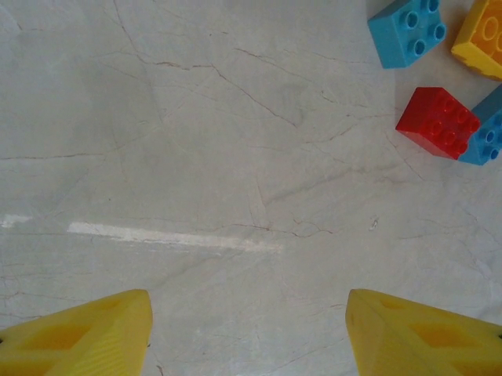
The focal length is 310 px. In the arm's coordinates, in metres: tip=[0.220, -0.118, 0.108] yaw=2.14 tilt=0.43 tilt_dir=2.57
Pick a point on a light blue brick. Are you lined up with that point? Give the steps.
Light blue brick: at (409, 27)
Where the gripper would land: (184, 209)
Error right in the picture ≈ 0.121 m
Error up in the picture ≈ 0.097 m
Picture right, in the arm's axes = (cos(yaw), sin(yaw)) = (cos(2.14), sin(2.14)) = (-0.539, 0.842)
Picture up, in the arm's axes = (-sin(yaw), cos(yaw)) = (-0.842, -0.539)
Move = error right · picture right + error up · picture up = 0.121 · (-0.539, 0.842) + 0.097 · (-0.842, -0.539) = (-0.147, 0.050) m
New position = tip + move = (0.220, -0.118) + (-0.147, 0.050) = (0.073, -0.068) m
Distance to move = √((-0.147)² + 0.050²) = 0.155 m
Lined up (within 0.02 m)? 0.155 ≥ 0.02, so no
